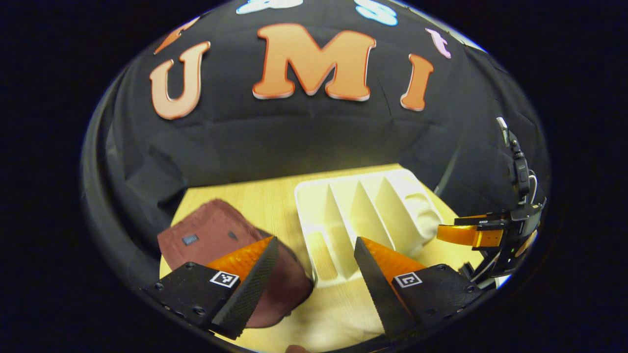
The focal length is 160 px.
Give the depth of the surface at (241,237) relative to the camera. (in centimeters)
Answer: Maybe 32.5 cm.
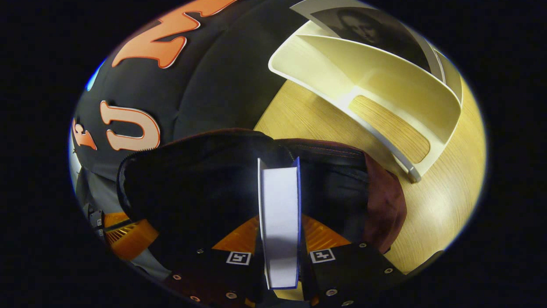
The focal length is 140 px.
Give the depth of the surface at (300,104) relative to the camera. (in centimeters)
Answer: Maybe 38.4 cm.
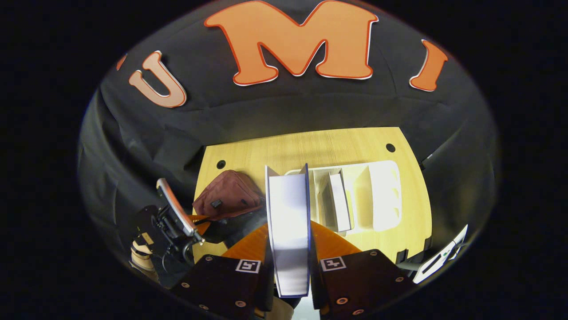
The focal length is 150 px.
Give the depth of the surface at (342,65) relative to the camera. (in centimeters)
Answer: Maybe 24.1 cm.
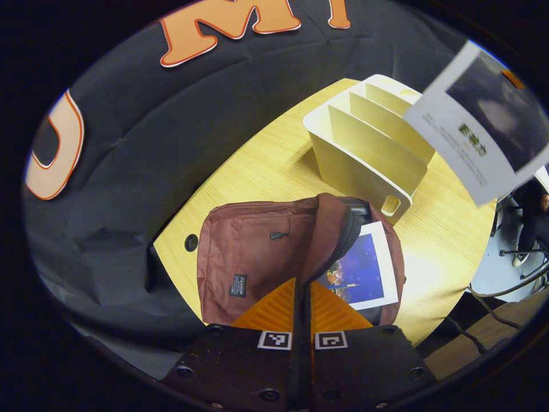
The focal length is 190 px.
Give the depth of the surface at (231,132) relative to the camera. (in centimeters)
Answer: Maybe 44.1 cm.
